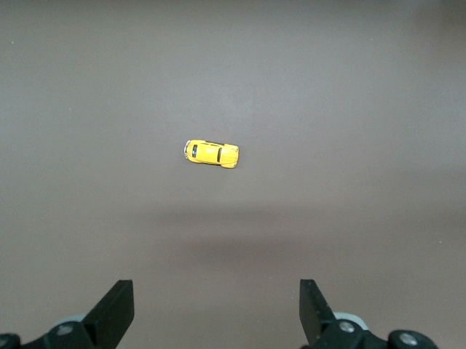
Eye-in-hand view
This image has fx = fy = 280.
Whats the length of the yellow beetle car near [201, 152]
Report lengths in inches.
4.4 inches end to end.
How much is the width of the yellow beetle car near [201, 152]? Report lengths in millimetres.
Looks like 44 millimetres.
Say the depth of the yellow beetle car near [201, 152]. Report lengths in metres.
It's about 0.562 metres away.
